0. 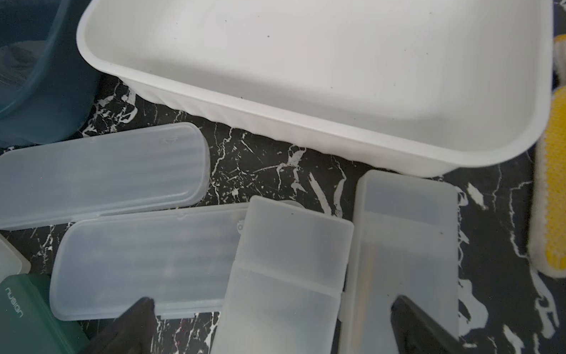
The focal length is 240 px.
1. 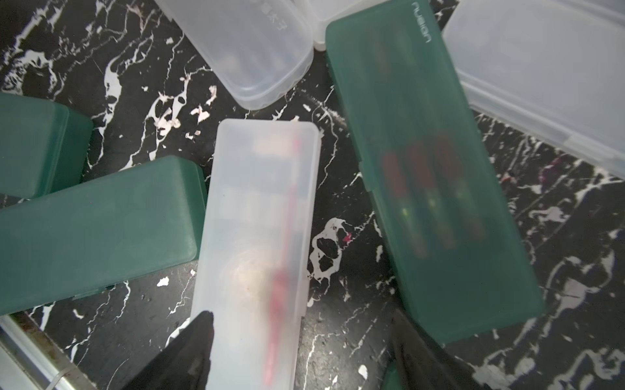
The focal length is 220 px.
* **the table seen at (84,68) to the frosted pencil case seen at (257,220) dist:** 20.4 cm
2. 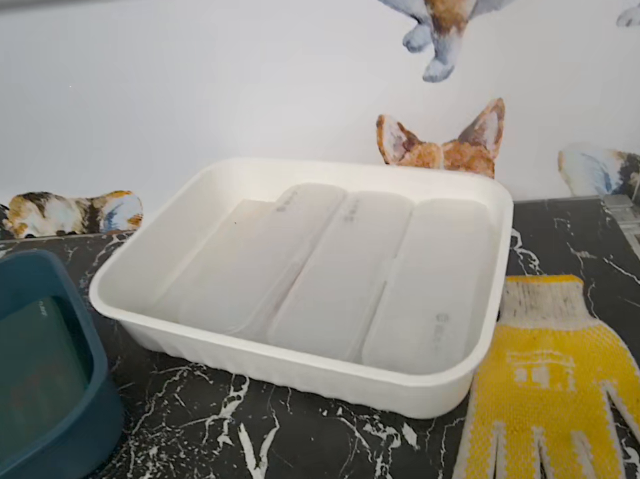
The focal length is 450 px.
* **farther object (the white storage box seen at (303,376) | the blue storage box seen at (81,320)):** The blue storage box
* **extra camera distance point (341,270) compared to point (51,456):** 8.7 cm
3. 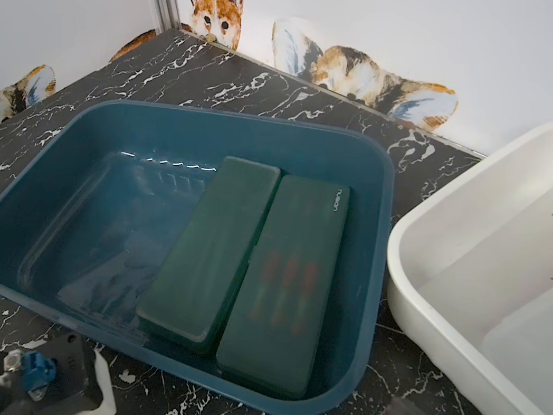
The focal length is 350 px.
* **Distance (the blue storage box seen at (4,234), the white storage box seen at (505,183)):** 46.2 cm
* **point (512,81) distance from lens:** 41.5 cm
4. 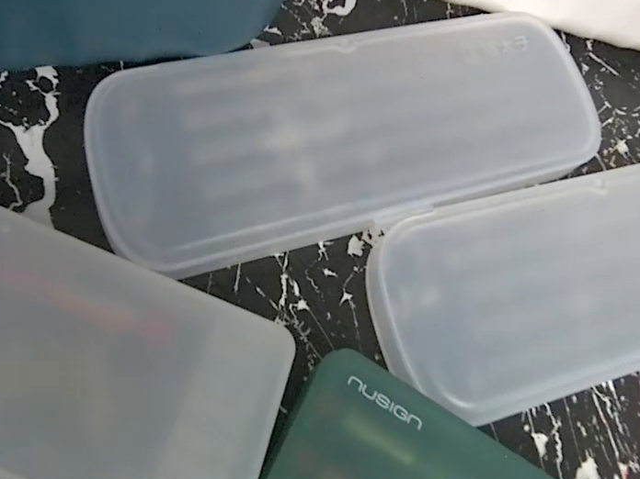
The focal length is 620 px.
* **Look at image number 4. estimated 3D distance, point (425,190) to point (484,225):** 2.8 cm
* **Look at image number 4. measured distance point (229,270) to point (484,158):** 11.5 cm
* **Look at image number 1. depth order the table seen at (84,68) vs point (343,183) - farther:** The table seen at (84,68)
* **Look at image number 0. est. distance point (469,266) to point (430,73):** 16.1 cm
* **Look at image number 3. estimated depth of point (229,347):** 26.3 cm
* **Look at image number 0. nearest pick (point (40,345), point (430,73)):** Point (40,345)
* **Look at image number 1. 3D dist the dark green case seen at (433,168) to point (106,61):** 27.0 cm
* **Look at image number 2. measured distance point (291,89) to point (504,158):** 25.8 cm
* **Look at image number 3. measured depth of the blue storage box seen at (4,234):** 31.2 cm
